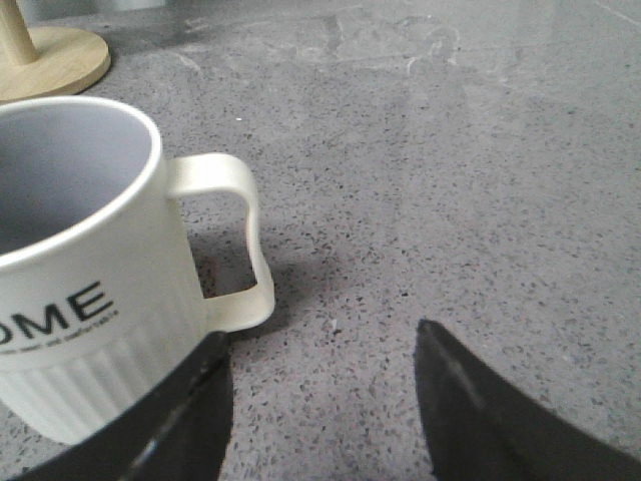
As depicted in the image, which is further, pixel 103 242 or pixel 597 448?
pixel 103 242

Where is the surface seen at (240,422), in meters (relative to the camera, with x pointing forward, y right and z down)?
(0.181, -0.028, 0.070)

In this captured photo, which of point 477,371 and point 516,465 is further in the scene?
point 477,371

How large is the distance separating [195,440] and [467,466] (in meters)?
0.046

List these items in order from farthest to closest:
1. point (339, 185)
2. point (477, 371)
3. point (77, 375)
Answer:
1. point (339, 185)
2. point (77, 375)
3. point (477, 371)

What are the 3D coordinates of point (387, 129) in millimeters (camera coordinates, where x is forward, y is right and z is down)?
(321, 45, -65)

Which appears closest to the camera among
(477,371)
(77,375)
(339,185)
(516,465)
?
(516,465)

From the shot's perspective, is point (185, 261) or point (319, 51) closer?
point (185, 261)

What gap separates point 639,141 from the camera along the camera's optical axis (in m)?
0.300

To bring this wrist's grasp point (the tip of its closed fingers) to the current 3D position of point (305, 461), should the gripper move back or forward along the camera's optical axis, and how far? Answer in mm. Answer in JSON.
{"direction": "forward", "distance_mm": 53}

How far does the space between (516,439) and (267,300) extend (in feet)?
0.443

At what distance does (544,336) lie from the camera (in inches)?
7.97

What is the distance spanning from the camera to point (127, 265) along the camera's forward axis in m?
0.134

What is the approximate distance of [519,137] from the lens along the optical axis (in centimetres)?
30.8

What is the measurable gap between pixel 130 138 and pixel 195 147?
15.2cm

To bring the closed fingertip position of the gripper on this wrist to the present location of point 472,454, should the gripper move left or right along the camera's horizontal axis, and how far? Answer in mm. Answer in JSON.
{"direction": "right", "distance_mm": 22}

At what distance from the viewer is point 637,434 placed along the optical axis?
17.2 centimetres

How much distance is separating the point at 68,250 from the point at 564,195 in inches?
9.56

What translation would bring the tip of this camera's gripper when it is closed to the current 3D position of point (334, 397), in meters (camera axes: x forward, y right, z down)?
(0.069, 0.003, 0.031)

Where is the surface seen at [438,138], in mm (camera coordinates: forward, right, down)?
(311, 76, -57)

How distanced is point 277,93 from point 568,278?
0.233 metres

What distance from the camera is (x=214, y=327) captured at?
200 millimetres

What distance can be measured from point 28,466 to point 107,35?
0.391 meters

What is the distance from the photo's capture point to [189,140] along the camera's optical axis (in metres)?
0.320

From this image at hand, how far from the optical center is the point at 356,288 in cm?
22.4

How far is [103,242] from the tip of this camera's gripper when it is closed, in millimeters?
64

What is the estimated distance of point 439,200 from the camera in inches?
10.50
